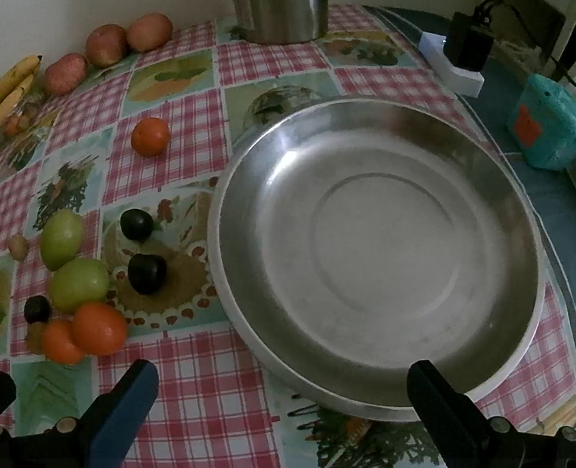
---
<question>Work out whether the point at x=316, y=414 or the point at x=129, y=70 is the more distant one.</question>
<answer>The point at x=129, y=70.</answer>
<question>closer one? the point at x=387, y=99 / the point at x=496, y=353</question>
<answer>The point at x=496, y=353.</answer>
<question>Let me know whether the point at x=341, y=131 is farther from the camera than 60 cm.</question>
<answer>No.</answer>
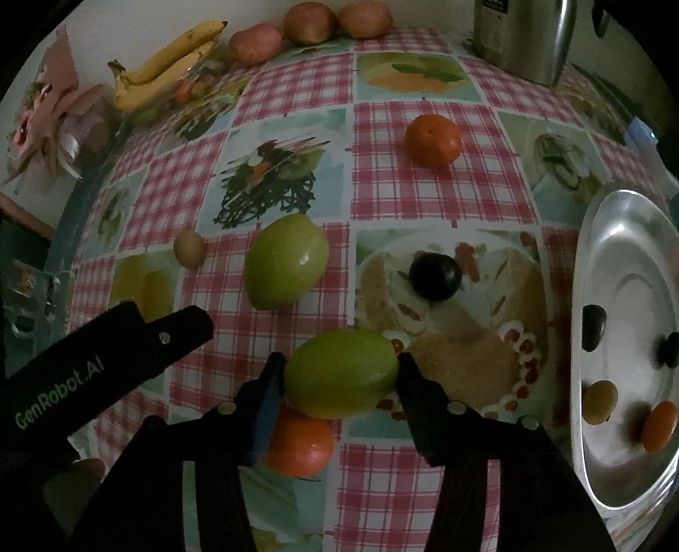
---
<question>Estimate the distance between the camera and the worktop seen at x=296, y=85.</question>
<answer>20.4 cm.</answer>
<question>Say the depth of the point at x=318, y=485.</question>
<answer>11.3 cm.</answer>
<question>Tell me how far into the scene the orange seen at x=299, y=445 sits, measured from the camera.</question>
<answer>9.5 cm.</answer>
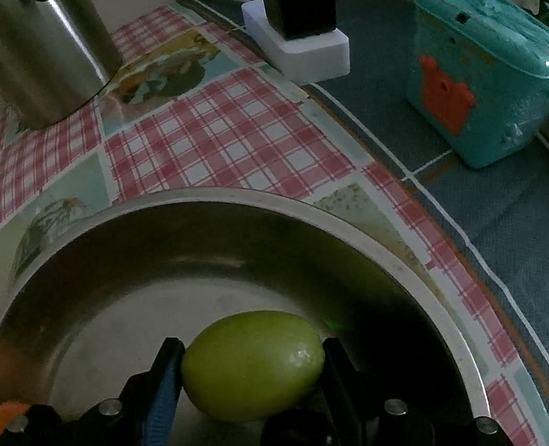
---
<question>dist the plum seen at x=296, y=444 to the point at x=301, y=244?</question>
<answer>7.3 cm.</answer>
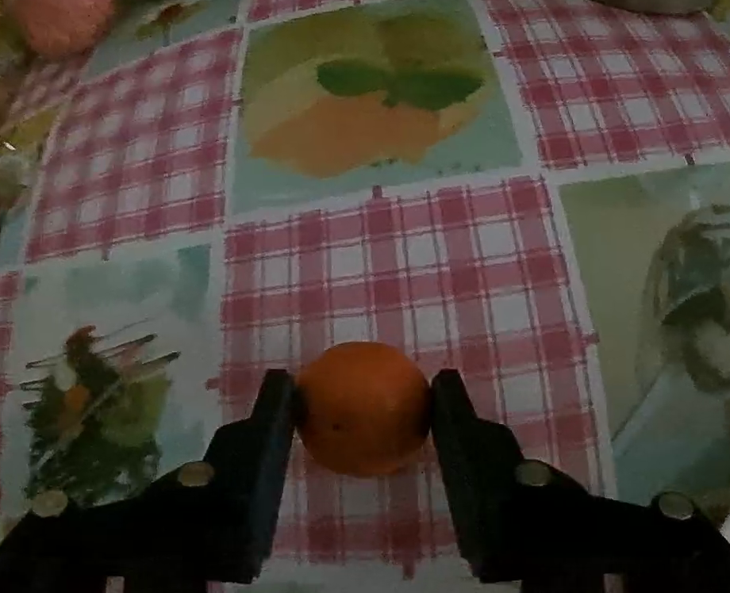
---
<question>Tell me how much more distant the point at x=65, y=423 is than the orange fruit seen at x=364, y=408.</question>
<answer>5.6 cm.</answer>
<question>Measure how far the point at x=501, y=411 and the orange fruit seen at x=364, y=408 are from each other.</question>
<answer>4.9 cm.</answer>
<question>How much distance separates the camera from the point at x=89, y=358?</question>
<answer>17.9 cm.</answer>
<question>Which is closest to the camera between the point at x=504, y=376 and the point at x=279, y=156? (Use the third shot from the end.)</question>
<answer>The point at x=504, y=376.</answer>
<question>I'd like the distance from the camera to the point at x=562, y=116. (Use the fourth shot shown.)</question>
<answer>16.8 cm.</answer>
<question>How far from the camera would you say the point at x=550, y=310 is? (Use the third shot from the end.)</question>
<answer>11.3 cm.</answer>
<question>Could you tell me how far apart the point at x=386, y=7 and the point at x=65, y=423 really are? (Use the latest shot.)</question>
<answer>24.3 cm.</answer>
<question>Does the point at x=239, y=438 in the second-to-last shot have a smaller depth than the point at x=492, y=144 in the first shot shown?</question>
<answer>Yes.</answer>
